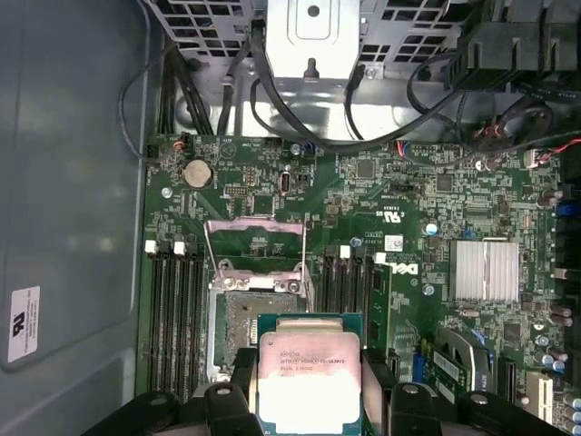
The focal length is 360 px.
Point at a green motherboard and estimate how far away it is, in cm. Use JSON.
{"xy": [369, 203], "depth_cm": 26.3}
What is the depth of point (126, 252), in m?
0.249
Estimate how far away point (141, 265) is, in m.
0.266
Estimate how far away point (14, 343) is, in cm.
15.1
